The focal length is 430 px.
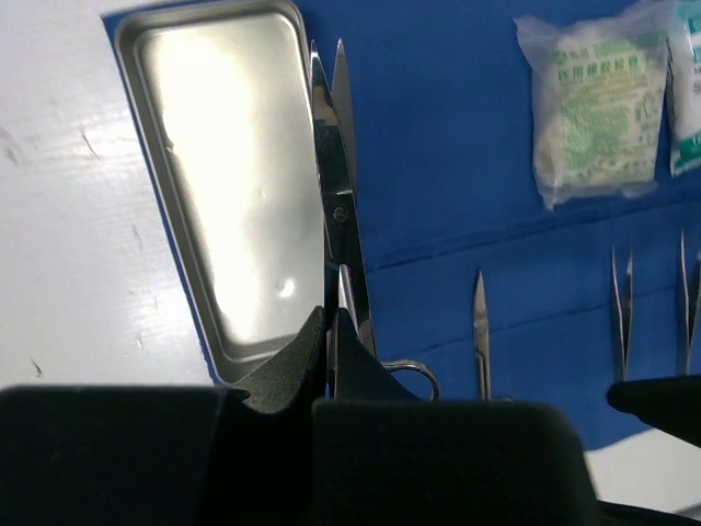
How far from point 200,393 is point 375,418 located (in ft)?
0.046

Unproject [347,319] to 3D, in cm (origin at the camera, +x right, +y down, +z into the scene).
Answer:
(0.0, 1.6, 12.9)

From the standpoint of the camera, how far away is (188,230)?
0.254 meters

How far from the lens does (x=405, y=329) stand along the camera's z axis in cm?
29.6

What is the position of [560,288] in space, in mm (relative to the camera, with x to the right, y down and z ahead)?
(152, 17, 307)

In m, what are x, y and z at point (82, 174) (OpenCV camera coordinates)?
(-0.148, -0.051, 0.236)

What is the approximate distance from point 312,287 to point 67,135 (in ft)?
0.530

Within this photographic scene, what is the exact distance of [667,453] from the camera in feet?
1.246

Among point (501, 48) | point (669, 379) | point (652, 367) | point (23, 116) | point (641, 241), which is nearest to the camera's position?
point (669, 379)

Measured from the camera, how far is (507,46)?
252mm

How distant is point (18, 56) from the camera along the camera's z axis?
0.215 metres

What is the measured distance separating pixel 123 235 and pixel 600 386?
1.197ft

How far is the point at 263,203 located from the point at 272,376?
0.605ft

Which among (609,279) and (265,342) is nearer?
(265,342)

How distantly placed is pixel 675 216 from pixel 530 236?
0.113 meters

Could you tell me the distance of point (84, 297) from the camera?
0.841 ft

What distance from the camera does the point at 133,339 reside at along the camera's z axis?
268 millimetres

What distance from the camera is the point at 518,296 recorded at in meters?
0.304

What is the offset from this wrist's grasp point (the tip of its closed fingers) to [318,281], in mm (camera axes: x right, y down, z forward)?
(-14, -8, 127)

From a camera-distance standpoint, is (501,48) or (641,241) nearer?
(501,48)

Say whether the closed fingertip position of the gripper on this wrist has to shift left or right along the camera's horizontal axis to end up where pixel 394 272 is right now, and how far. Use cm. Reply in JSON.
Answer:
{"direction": "right", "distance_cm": 3.6}

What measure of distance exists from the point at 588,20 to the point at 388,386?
276 millimetres

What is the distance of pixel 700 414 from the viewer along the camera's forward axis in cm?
18.6

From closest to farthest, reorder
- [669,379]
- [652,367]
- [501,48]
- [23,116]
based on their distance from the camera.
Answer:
[669,379] → [23,116] → [501,48] → [652,367]

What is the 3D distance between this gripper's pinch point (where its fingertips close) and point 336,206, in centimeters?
3.9

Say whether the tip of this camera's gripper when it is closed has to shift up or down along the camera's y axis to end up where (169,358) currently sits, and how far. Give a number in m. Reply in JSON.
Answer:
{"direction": "down", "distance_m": 0.042}

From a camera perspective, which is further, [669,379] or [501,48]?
[501,48]
